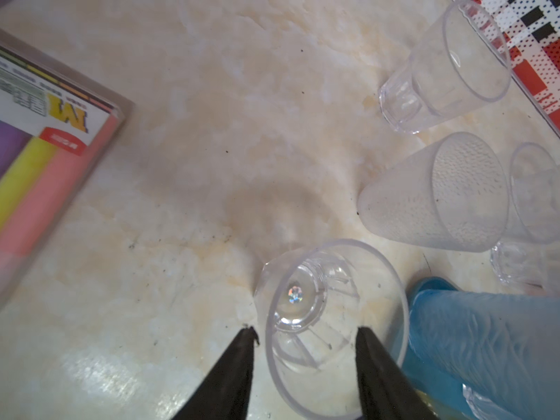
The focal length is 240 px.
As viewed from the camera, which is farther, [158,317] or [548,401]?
[158,317]

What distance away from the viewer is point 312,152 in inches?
8.94

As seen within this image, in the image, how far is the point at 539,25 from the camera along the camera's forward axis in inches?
12.69

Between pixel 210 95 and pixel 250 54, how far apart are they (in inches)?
2.18

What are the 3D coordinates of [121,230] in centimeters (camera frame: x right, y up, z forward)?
(-11.0, -1.3, 17.9)

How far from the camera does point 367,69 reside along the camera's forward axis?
25.8cm

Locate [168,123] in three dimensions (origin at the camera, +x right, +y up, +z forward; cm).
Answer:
(-8.6, 6.4, 19.5)

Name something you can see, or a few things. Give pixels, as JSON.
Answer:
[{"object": "clear glass", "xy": [327, 291]}]

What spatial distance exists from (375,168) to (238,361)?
0.729ft

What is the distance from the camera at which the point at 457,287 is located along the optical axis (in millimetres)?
261

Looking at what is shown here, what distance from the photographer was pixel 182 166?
194 mm

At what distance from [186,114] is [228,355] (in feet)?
0.58

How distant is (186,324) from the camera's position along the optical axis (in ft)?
0.60

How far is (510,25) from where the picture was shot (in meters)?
0.34

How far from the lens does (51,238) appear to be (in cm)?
16.8

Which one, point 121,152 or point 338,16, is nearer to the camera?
point 121,152

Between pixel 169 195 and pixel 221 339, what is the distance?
0.363ft

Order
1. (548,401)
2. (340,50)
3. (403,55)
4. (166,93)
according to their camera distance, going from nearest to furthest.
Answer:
(548,401) < (166,93) < (340,50) < (403,55)
